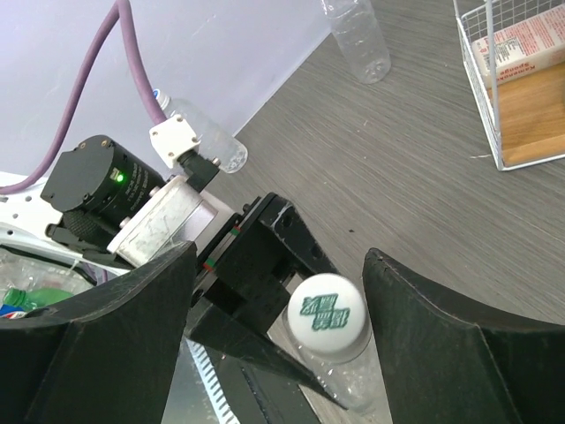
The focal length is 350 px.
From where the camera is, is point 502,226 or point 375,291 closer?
point 375,291

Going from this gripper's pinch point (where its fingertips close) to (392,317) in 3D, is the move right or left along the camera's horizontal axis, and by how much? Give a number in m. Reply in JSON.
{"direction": "right", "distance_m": 0.037}

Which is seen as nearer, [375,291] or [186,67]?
[375,291]

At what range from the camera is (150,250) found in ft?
0.48

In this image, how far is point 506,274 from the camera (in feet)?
1.21

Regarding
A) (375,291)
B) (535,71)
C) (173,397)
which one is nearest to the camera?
(375,291)

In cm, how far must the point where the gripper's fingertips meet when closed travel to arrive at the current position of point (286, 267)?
10.7

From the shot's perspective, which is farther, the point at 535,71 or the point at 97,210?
the point at 535,71

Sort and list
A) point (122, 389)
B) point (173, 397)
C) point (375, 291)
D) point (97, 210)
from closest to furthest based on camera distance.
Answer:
1. point (122, 389)
2. point (375, 291)
3. point (97, 210)
4. point (173, 397)

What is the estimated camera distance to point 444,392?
0.07 metres

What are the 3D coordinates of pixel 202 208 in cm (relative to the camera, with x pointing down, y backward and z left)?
(-0.2, -15.7, 3.7)

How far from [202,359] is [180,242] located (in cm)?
44.5

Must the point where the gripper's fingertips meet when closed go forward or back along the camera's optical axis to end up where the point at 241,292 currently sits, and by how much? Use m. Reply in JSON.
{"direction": "forward", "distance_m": 0.071}

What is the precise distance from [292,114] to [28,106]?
44.9 cm

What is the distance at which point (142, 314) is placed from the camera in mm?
96

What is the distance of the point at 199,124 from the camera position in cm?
58.2

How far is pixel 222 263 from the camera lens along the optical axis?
0.651 feet

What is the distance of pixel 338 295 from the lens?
124 millimetres

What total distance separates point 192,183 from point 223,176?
0.55 m

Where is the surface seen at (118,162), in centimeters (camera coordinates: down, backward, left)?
(-3.0, -20.9, 10.0)

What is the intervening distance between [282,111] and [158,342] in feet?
2.05

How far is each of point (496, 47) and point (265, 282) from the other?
0.44m

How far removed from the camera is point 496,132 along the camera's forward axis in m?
0.36

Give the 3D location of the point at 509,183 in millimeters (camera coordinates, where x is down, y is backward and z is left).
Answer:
(-34, -405, -268)

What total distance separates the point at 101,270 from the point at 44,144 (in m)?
0.30

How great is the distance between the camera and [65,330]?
63mm

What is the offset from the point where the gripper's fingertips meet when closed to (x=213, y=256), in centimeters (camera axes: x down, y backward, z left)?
(0.8, -5.2, 3.8)
